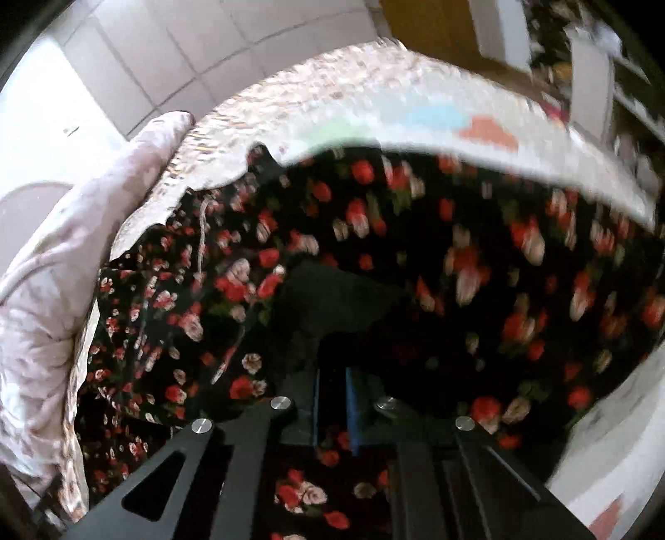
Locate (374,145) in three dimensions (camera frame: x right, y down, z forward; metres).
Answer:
(0.032, -0.098, 0.157)

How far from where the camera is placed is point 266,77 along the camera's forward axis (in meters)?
1.326

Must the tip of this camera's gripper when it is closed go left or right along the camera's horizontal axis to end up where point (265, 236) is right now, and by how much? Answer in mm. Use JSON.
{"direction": "left", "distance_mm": 55}

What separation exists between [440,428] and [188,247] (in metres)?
0.295

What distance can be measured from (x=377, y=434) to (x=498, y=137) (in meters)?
0.309

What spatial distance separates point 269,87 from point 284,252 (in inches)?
34.77

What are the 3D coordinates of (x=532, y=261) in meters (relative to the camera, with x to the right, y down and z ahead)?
(0.117, -0.014, 0.112)

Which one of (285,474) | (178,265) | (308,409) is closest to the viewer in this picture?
(308,409)

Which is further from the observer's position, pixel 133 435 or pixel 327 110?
pixel 327 110

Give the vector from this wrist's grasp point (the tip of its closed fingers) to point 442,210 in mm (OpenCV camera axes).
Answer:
(66, -81, 5)

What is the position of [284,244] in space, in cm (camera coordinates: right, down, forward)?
(-3.5, -3.4, 20.1)

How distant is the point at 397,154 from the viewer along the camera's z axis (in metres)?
0.150

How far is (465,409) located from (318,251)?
0.462ft

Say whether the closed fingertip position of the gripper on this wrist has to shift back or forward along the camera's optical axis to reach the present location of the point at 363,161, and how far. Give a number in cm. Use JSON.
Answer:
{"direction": "forward", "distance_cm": 2.6}

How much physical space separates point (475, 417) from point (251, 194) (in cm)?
24.3

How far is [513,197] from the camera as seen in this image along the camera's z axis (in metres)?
0.123

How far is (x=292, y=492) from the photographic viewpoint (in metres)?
0.108

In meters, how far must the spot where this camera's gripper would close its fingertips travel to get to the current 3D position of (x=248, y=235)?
0.146

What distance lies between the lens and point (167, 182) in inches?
21.75

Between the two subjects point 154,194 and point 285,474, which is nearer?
point 285,474

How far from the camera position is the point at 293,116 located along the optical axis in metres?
0.415

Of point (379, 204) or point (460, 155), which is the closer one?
point (379, 204)

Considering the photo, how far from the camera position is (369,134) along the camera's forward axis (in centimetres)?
28.0

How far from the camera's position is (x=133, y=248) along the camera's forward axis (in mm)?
317

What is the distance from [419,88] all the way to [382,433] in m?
0.489

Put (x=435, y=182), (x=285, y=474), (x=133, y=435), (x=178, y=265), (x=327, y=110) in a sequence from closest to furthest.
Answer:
(x=285, y=474) → (x=435, y=182) → (x=133, y=435) → (x=178, y=265) → (x=327, y=110)

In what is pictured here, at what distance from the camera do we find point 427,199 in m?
0.139
